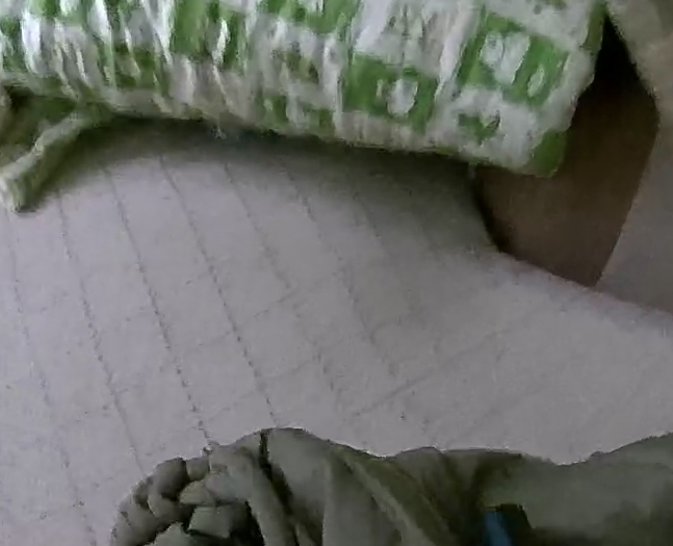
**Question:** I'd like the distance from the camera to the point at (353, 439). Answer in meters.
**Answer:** Looks like 0.302 meters.

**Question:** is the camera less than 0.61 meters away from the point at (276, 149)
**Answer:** yes

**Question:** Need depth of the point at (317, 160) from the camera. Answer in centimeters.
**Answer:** Depth: 42.2 centimeters.

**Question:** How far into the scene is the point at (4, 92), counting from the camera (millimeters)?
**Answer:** It's about 373 millimeters away.

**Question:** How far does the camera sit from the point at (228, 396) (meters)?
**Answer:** Maybe 0.306 meters.

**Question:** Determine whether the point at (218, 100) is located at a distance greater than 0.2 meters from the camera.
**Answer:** yes

